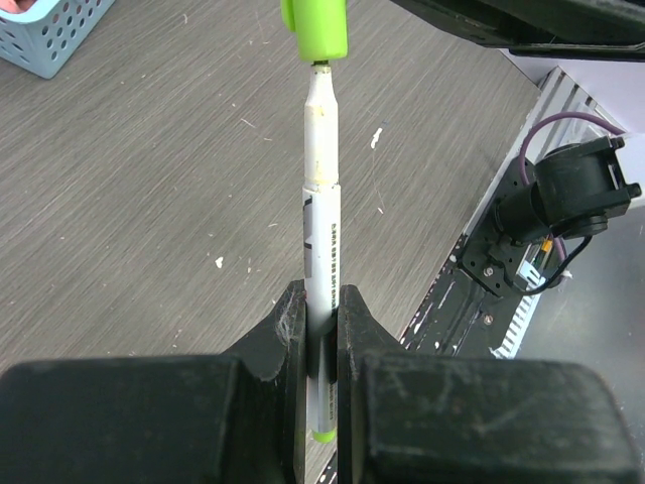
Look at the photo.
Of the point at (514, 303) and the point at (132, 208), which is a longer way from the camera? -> The point at (514, 303)
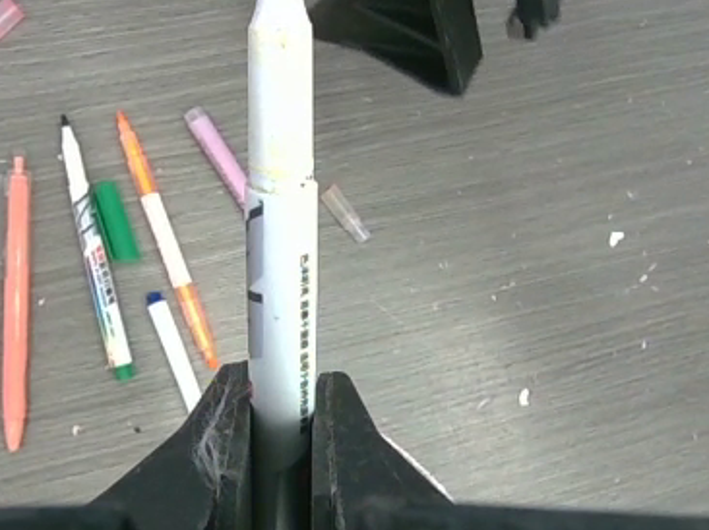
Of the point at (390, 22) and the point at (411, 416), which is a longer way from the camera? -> The point at (411, 416)
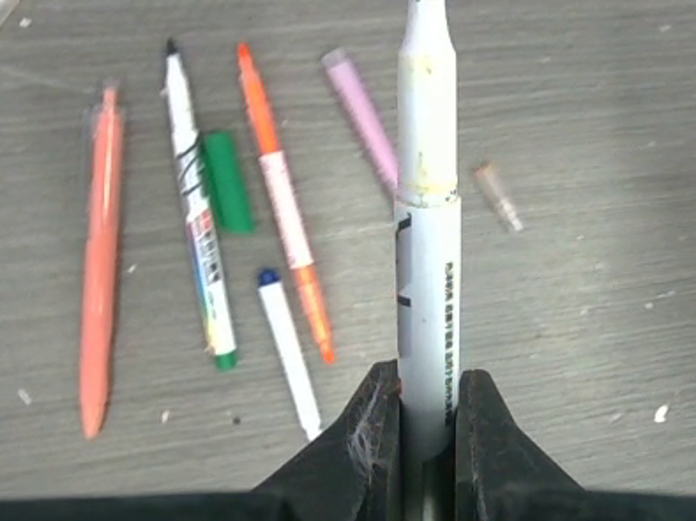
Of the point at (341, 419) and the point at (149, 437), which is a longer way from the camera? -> The point at (149, 437)
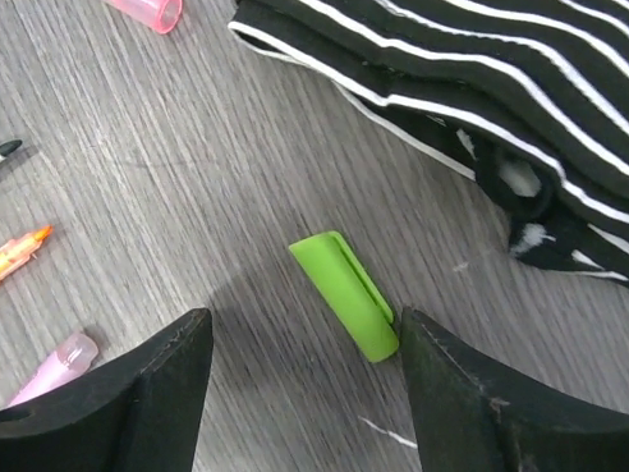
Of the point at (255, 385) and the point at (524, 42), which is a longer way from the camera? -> The point at (255, 385)
